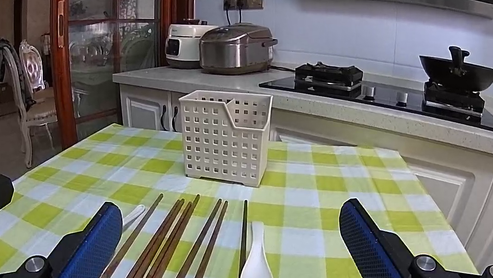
Which of the two, the black gas hob or the white basket, is further from the camera?
The black gas hob.
How wide should I open the fingers to get around the white basket?
14.8 centimeters.
For this image, determine the depth of the wok.
63.0 centimeters.
